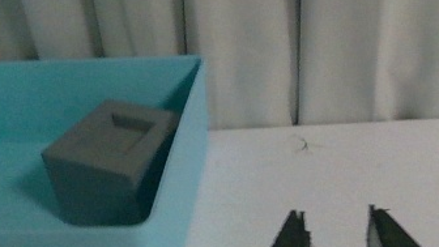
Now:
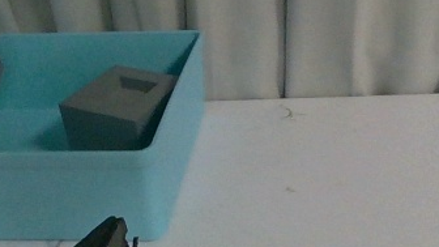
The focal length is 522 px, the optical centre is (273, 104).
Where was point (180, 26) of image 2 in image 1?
[179, 47]
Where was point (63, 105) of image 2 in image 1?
[46, 154]
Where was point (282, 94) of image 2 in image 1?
[295, 121]
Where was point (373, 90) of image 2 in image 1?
[396, 114]
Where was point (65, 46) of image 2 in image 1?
[50, 76]
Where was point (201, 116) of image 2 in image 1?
[206, 151]
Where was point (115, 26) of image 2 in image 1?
[106, 52]
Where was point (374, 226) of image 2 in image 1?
out of view
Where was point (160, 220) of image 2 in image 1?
out of view
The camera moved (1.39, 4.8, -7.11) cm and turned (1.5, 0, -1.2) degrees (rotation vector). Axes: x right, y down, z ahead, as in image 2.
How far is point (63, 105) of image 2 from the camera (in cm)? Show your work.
In image 1: (46, 154)
Lens distortion: small
With the camera's turn undone = (46, 154) rotated by (-1.5, 0, 1.2) degrees = (44, 163)
Shift in y = 163 - 105 = 58 px
Pixels from centre = 163 - 104 = 59 px
Depth = (focal length · move down - pixels from centre · move ahead) / shift = (522 · 4.8 - 59 · (-7.11)) / 58 = (2505.6 - (-419.49)) / 58 = 2925.09 / 58 = 50.4 cm
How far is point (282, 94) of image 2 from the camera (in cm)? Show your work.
In image 1: (295, 121)
Lens distortion: small
With the camera's turn undone = (295, 121) rotated by (-1.5, 0, 1.2) degrees = (295, 135)
Shift in y = 135 - 94 = 41 px
Pixels from centre = 135 - 104 = 31 px
Depth = (focal length · move down - pixels from centre · move ahead) / shift = (522 · 4.8 - 31 · (-7.11)) / 41 = (2505.6 - (-220.41)) / 41 = 2726.01 / 41 = 66.5 cm
